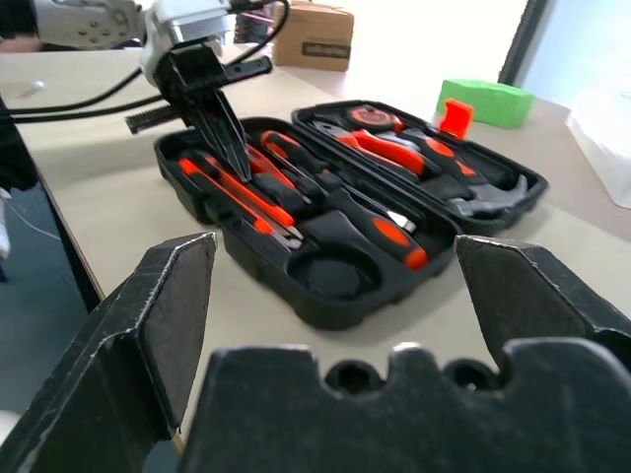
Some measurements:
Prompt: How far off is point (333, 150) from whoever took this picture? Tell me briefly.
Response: 13.4in or so.

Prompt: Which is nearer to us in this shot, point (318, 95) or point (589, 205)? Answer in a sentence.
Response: Point (589, 205) is nearer.

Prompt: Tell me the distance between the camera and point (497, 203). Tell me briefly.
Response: Roughly 12.2in from the viewpoint.

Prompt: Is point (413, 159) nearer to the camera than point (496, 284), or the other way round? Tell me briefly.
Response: Going with point (496, 284).

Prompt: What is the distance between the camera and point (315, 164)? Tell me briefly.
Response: About 12.8in.

